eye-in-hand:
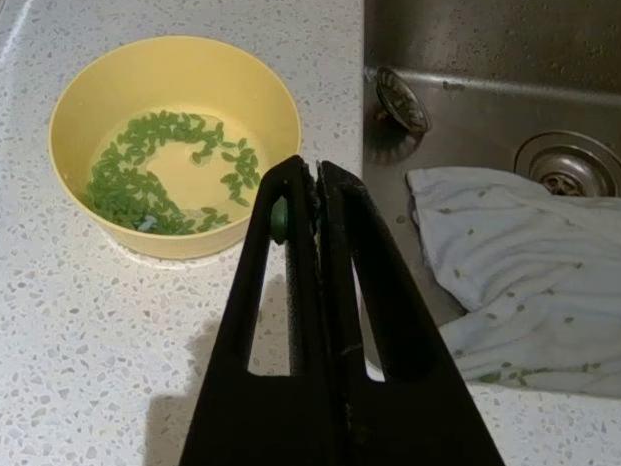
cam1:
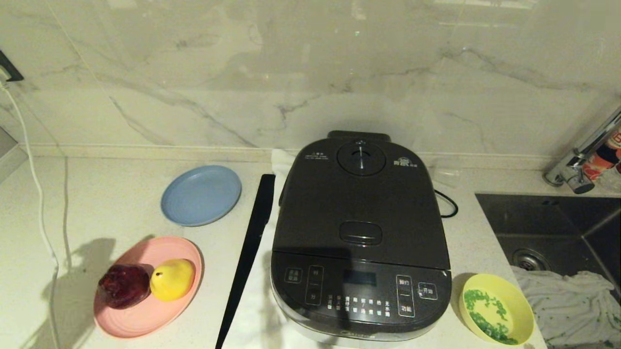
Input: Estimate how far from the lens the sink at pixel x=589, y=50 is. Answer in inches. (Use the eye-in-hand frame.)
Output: 23.2 in
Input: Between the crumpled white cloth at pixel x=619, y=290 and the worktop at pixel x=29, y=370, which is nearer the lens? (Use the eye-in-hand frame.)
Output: The worktop
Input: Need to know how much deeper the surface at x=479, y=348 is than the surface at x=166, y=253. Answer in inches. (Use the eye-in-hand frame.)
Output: 8.0 in
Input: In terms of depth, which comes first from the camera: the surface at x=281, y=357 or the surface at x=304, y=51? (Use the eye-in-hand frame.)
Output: The surface at x=281, y=357
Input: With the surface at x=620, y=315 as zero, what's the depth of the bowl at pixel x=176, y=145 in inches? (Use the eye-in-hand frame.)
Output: -8.2 in
